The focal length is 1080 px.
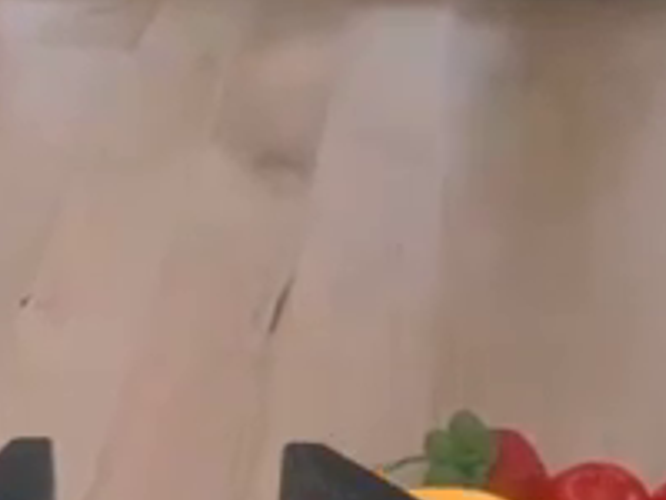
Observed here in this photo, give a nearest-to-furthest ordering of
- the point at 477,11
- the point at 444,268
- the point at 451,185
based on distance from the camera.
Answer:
the point at 444,268 < the point at 451,185 < the point at 477,11

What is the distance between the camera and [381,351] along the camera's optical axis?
36.7 centimetres

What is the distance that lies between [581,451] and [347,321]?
0.085 m

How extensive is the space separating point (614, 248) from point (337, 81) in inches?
6.06

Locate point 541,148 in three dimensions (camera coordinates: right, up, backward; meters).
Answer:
(0.078, 0.039, -0.468)

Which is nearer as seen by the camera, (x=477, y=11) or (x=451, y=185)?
(x=451, y=185)

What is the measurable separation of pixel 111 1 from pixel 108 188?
0.176 metres

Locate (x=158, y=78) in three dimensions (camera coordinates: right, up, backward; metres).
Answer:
(-0.082, 0.080, -0.510)

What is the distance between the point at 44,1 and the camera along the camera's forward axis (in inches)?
22.72

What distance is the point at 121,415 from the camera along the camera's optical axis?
336 millimetres

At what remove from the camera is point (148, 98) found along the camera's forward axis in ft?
1.624

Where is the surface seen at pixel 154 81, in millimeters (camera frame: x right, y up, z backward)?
(-84, 79, -510)

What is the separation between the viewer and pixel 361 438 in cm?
33.5

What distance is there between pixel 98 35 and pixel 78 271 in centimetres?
19.5

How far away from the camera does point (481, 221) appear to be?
426 mm

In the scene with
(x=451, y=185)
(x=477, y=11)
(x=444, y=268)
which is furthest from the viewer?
(x=477, y=11)

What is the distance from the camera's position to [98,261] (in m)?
0.399

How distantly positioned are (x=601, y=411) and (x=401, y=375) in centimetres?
5.9

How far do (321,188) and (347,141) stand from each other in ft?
0.117

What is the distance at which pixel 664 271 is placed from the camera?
40.5 centimetres

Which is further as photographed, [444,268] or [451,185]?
[451,185]

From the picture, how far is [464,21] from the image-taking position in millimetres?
557
